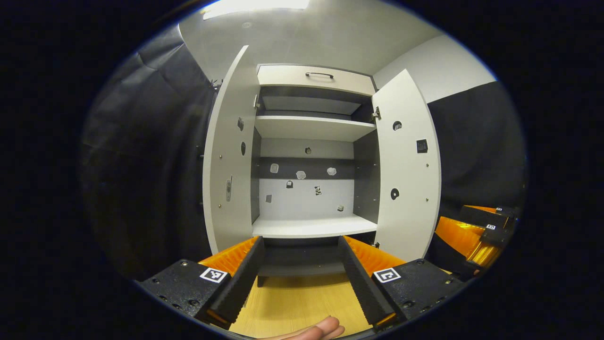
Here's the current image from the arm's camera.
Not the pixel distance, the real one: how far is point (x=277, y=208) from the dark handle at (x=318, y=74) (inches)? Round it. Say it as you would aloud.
thirty inches

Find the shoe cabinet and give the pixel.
(x=306, y=156)

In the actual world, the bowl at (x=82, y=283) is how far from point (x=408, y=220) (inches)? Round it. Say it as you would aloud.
not in this picture

